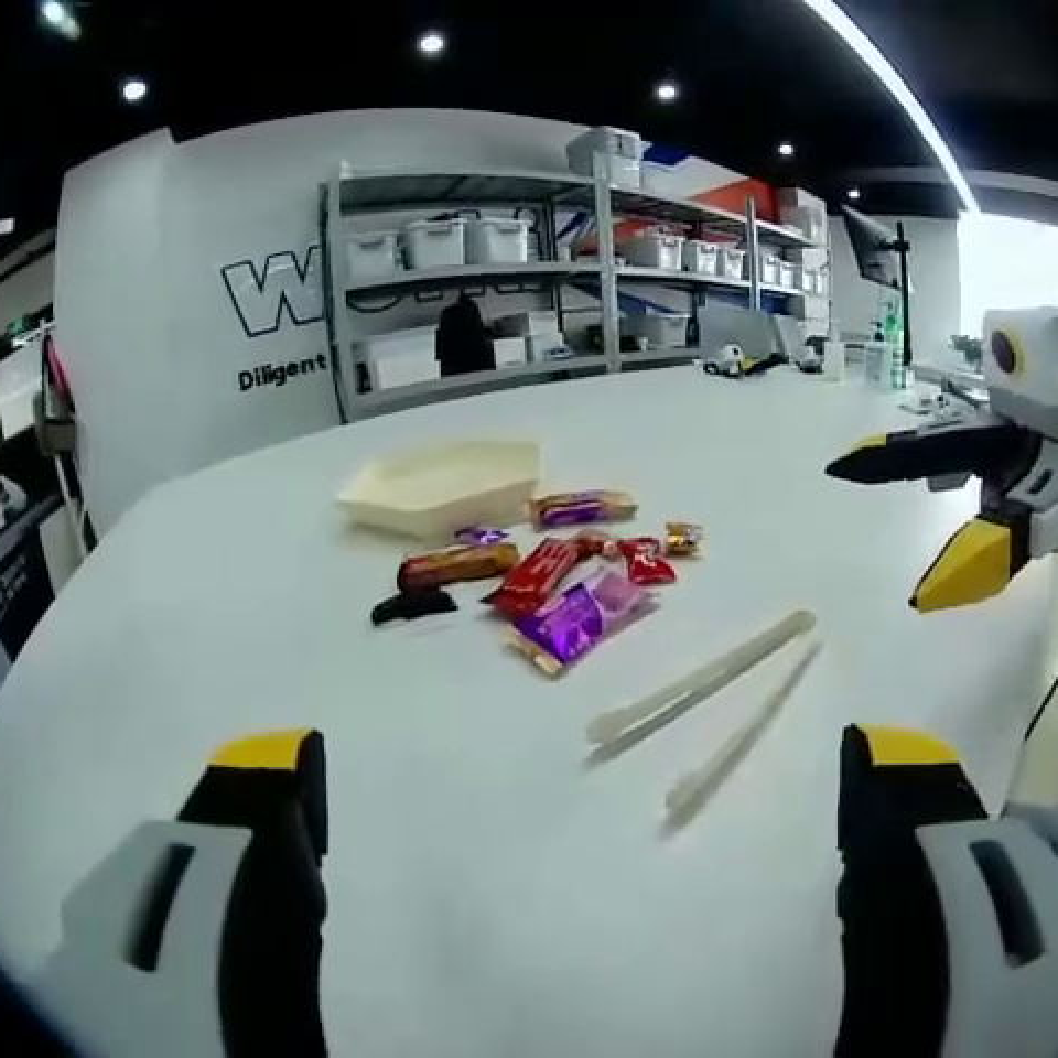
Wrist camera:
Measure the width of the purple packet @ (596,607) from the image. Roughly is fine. About 3 cm across.
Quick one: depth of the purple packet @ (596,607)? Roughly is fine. 25 cm, roughly.
